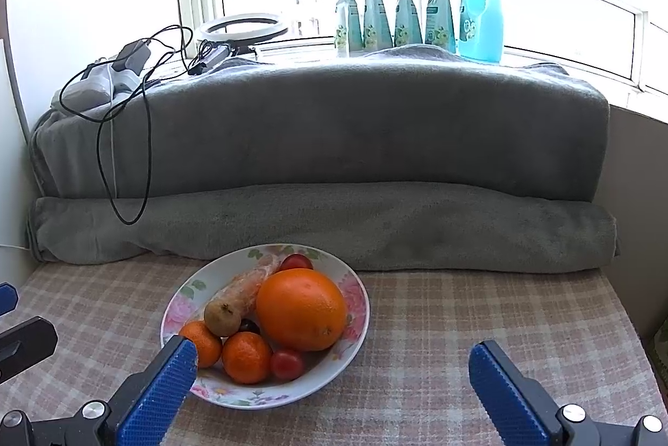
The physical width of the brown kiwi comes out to 3.0 cm.
